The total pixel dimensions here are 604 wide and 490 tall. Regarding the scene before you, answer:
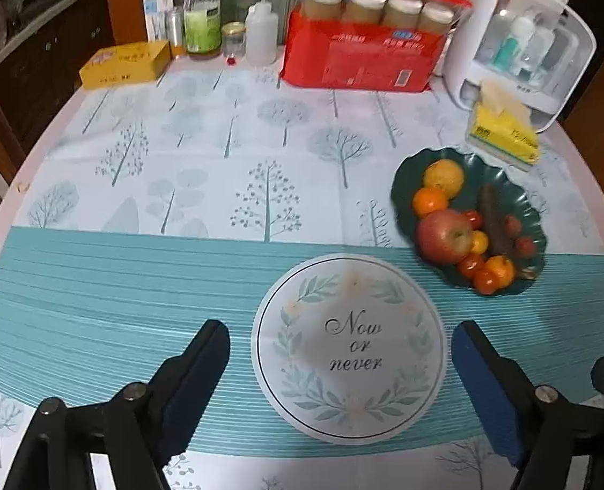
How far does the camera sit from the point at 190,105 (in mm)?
504

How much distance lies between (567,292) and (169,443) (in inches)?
20.29

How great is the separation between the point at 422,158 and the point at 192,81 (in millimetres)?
441

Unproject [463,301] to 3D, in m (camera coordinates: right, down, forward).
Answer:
(0.190, 0.069, 0.355)

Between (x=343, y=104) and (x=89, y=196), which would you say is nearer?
(x=89, y=196)

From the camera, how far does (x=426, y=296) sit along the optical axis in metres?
0.356

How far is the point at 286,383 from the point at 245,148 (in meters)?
0.319

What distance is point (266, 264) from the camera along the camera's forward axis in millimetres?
365

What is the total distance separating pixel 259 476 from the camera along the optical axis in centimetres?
24.8

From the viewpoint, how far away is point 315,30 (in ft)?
1.426

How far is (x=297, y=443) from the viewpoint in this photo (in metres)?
0.268

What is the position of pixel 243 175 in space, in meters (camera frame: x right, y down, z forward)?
(-0.079, -0.092, 0.429)

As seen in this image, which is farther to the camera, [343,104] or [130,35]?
[130,35]

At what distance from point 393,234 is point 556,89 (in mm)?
500

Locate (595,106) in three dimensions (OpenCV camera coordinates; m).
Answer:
(1.894, -0.912, 1.367)

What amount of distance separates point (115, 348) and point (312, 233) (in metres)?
0.262

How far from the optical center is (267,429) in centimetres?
27.3

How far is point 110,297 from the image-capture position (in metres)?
0.326

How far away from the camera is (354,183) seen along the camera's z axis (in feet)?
1.433

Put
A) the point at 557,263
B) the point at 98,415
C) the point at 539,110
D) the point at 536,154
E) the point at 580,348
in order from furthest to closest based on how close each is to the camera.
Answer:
the point at 539,110 → the point at 536,154 → the point at 557,263 → the point at 580,348 → the point at 98,415

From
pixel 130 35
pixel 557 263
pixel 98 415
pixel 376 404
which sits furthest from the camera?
pixel 130 35

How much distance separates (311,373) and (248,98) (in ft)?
1.459

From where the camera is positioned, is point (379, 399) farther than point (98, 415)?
Yes
